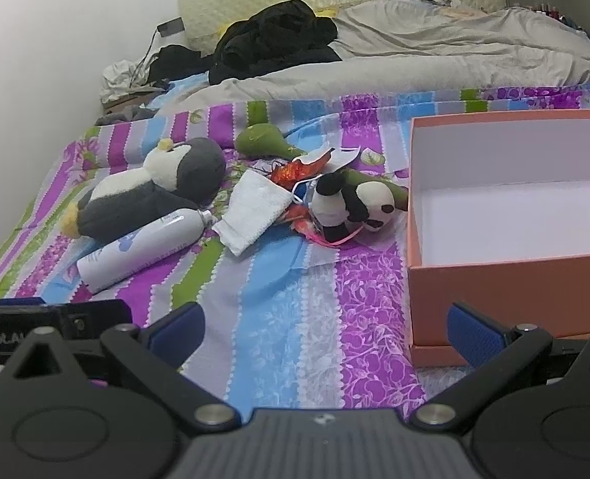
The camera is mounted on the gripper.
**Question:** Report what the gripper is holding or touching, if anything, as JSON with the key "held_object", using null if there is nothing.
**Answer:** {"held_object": null}

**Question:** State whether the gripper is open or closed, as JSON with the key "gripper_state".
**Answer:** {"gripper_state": "open"}

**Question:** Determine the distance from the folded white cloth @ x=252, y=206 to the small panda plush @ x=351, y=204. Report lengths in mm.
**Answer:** ~149mm

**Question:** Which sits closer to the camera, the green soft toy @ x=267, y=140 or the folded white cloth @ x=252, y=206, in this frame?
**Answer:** the folded white cloth

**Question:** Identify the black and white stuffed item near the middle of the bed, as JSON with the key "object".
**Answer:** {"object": "panda plush toy"}

